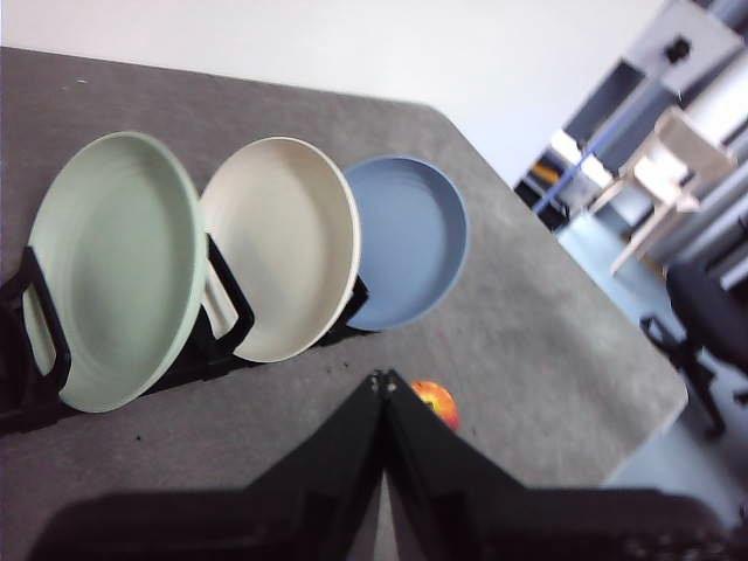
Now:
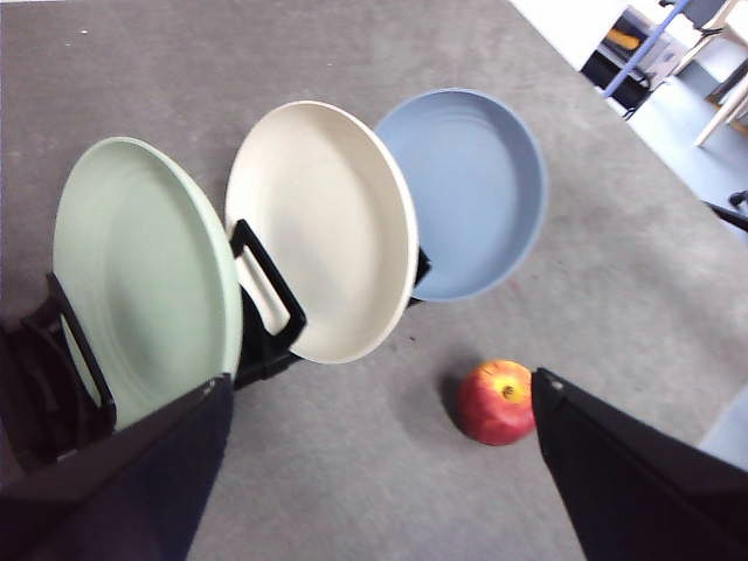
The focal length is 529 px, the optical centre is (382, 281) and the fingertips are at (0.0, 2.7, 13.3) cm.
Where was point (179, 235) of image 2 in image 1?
[157, 225]
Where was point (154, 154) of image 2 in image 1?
[153, 145]
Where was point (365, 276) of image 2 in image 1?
[311, 284]
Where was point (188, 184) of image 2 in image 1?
[178, 169]
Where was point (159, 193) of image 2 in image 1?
[145, 186]
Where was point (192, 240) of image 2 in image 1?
[169, 229]
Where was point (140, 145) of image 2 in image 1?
[140, 138]
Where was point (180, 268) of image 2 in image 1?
[152, 255]
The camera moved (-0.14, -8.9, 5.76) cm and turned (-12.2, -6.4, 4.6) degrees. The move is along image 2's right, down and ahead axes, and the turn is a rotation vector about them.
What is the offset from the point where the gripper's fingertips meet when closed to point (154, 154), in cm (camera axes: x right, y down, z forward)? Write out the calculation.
Match in image 1: (153, 145)
Lens distortion: small
Without the rotation = (153, 145) rotated by (12.2, 6.4, -4.6) degrees = (191, 43)
Parallax in y = 43 - 154 = -111 px
Pixels from centre = 43 - 281 = -238 px
Depth = (focal length × move down - pixels from centre × move ahead) / parallax = (529 × (-8.9) - (-238) × 5.76) / (-111) = (-4708.1 - (-1370.88)) / (-111) = -3337.22 / (-111) = 30.1 cm
Right of the camera ≈ -12.8 cm
Down from the camera ≈ -7.1 cm
From the fingertips = (right, down, depth) - fingertips = (-12.8, -7.1, 30.1) - (0.0, 2.7, 13.3) = (-12.8, -9.8, 16.8) cm
If I closed now, would that point be between the fingertips? no
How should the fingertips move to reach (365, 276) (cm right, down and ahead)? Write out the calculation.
Match in image 1: (311, 284)
Lens distortion: small
Without the rotation = (311, 284) rotated by (12.2, 6.4, -4.6) degrees = (366, 174)
Parallax in y = 174 - 276 = -102 px
Pixels from centre = 174 - 281 = -107 px
Depth = (focal length × move down - pixels from centre × move ahead) / parallax = (529 × (-8.9) - (-107) × 5.76) / (-102) = (-4708.1 - (-616.32)) / (-102) = -4091.78 / (-102) = 40.1 cm
Right of the camera = (x - centre x) × depth / focal length = (365 - 382) × 40.1 / 529 = -1.3 cm
Down from the camera = (y - centre y) × depth / focal length = (276 - 281) × 40.1 / 529 = -0.4 cm
From the fingertips = (right, down, depth) - fingertips = (-1.3, -0.4, 40.1) - (0.0, 2.7, 13.3) = (-1.3, -3.1, 26.8) cm
If I closed now, would that point be between the fingertips? no
